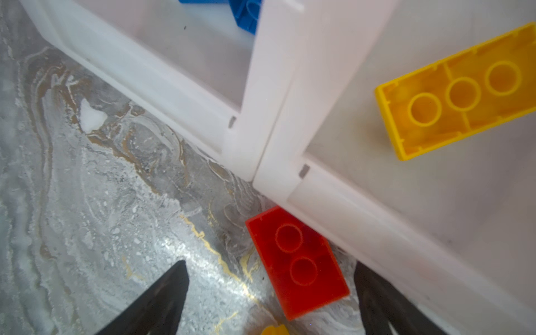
nearest fingertip candidate the red lego near x=294, y=250 vs the yellow lego near x=475, y=90: the red lego
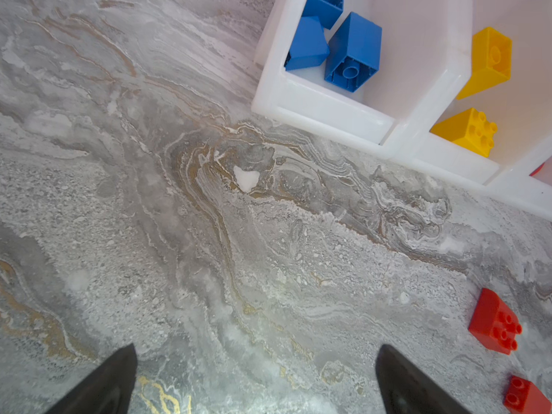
nearest fingertip candidate the yellow lego near x=491, y=43 vs the blue lego near x=356, y=42: the blue lego
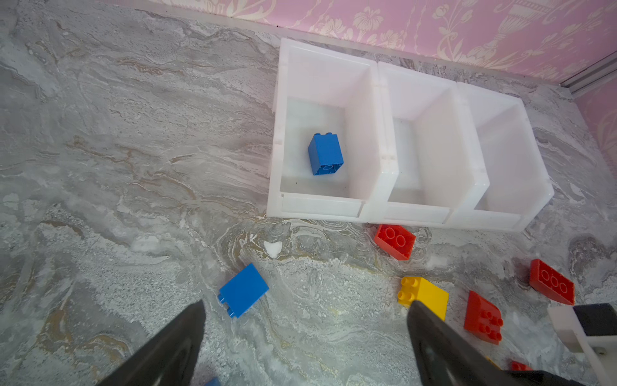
nearest fingertip candidate the small blue brick near x=324, y=148 vs the blue square lego near x=245, y=288: the blue square lego
